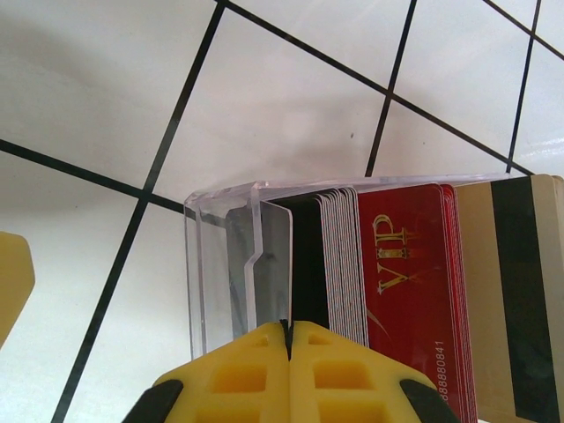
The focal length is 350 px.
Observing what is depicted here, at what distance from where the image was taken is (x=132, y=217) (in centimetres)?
14.3

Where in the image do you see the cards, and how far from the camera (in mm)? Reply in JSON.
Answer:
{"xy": [405, 282], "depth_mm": 122}

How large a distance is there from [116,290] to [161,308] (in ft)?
0.063

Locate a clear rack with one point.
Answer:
[220, 264]

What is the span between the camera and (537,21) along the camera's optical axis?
0.813 ft

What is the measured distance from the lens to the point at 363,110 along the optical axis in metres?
0.188

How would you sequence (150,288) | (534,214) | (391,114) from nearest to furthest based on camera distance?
(534,214)
(150,288)
(391,114)

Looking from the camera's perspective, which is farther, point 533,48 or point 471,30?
point 533,48

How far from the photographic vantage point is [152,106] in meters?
0.149

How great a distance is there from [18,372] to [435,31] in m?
0.269

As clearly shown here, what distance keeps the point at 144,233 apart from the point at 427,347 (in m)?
0.116

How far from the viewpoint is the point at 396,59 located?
0.199 meters

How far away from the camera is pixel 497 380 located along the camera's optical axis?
12.5 centimetres

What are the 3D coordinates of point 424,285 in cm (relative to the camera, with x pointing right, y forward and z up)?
(4.9, 11.9, -2.4)

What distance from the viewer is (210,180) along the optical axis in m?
0.155

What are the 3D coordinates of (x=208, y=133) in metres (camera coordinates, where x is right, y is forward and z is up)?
(-0.033, 0.157, 0.037)

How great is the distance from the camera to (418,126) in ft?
0.658

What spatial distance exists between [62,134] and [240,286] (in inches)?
3.70

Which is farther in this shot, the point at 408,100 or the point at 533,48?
the point at 533,48
